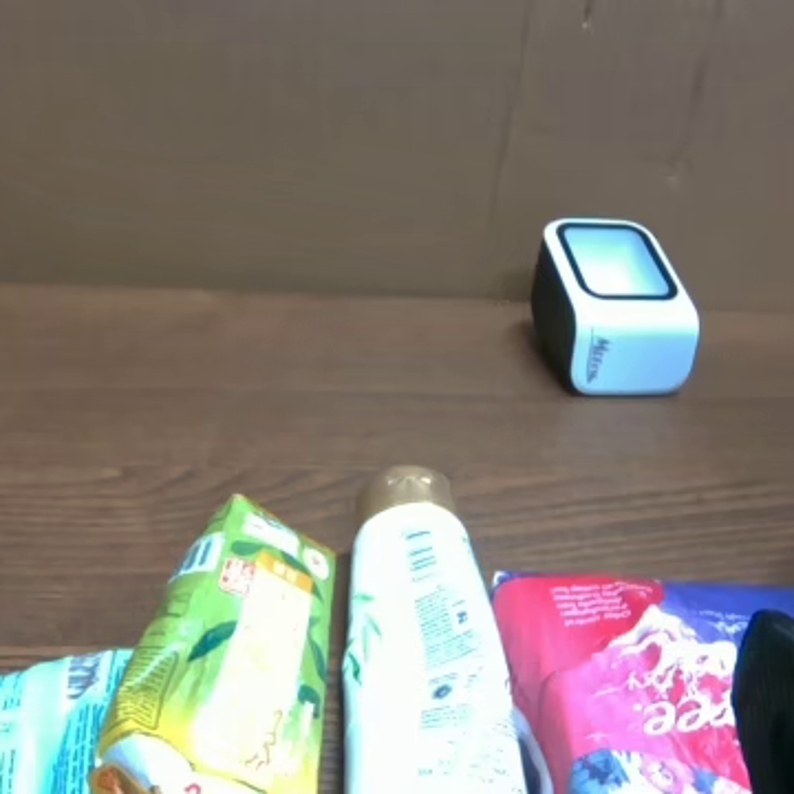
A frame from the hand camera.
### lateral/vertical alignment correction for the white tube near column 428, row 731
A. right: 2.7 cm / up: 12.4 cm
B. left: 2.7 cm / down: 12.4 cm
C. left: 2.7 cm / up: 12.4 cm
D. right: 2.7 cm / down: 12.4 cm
D

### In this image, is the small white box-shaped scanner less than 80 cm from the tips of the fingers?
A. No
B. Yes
B

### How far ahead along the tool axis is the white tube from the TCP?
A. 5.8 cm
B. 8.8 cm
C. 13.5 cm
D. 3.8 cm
B

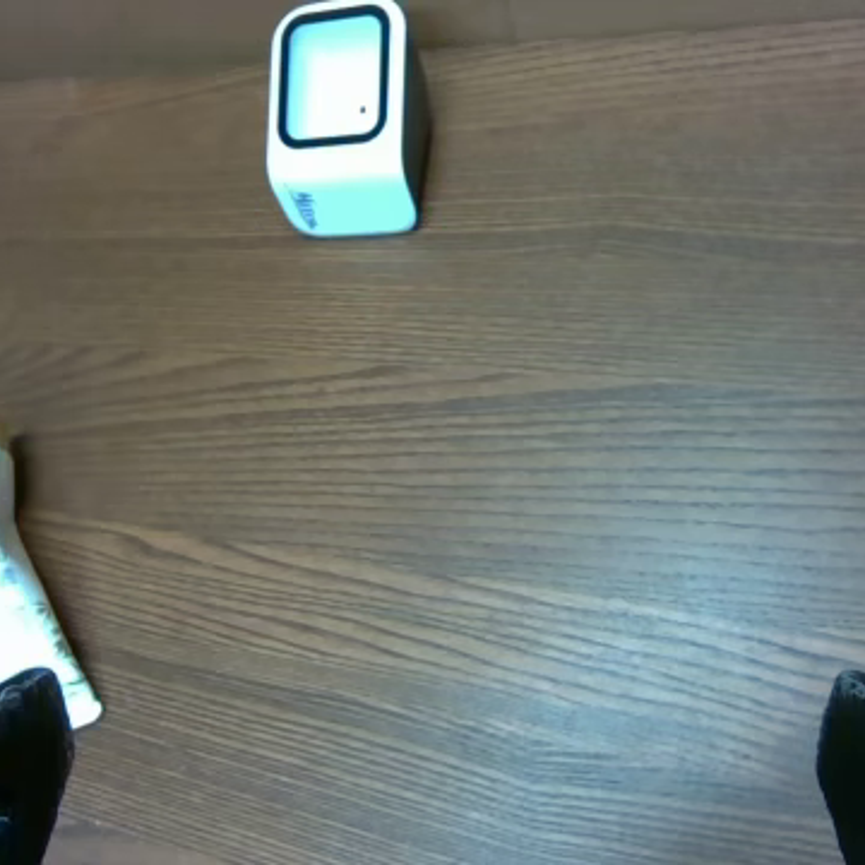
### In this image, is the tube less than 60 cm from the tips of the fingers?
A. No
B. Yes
B

